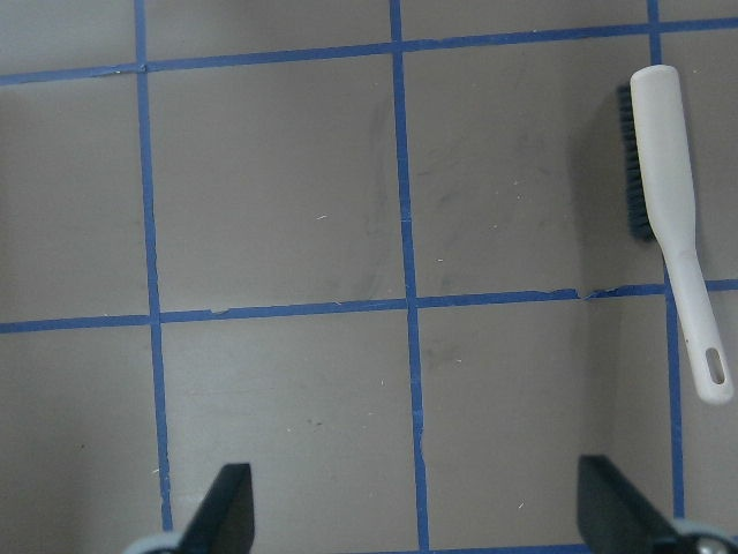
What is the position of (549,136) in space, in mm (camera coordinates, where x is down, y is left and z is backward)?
(-130, -163, -488)

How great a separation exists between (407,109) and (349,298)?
18.2cm

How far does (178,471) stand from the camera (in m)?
0.510

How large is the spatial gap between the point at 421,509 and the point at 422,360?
0.140 metres

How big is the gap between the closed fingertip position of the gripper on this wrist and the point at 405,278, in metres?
0.342

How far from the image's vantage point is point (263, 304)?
0.503 meters

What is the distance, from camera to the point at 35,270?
51.0 cm

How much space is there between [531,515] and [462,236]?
0.878ft

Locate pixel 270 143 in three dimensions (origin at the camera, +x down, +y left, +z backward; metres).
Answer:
(-0.126, 0.093, -0.498)

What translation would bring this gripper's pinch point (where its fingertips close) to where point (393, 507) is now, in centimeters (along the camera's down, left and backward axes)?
(15.7, -1.0, -34.3)

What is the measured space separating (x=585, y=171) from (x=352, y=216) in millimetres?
216

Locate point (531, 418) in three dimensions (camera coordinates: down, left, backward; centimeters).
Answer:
(12.9, -14.9, -49.6)

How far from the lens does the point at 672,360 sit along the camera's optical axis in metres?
0.489

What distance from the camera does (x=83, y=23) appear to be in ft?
1.647

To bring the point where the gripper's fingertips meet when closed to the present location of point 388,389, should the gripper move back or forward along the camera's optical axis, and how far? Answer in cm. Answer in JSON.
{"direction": "forward", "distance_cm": 34.0}

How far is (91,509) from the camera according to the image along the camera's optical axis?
51.5cm

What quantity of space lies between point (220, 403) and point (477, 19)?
42.8 centimetres

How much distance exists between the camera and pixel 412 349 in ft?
1.635

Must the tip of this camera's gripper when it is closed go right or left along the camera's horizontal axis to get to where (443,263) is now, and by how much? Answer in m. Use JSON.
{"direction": "right", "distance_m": 0.055}

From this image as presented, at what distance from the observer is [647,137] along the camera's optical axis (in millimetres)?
437

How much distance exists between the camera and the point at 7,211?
1.673 ft

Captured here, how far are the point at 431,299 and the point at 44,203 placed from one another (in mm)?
379
